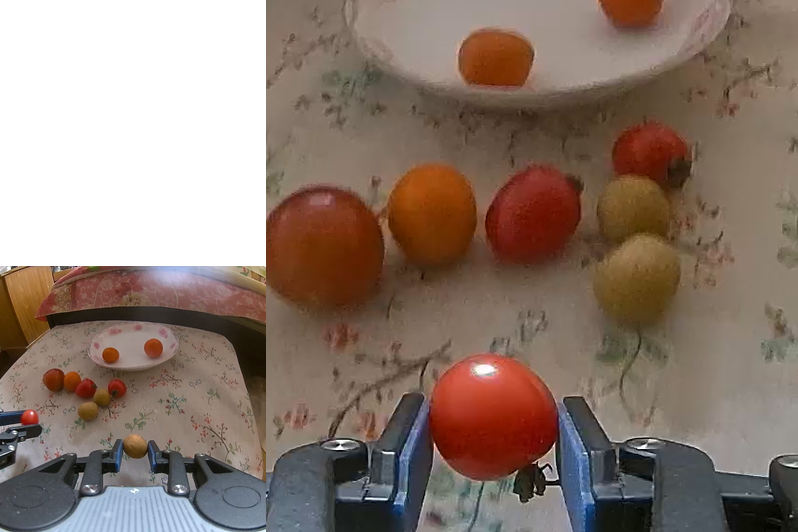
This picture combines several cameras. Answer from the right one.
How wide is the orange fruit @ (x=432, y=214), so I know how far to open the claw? 3.1 cm
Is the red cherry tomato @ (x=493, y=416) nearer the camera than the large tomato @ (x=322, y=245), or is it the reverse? The red cherry tomato
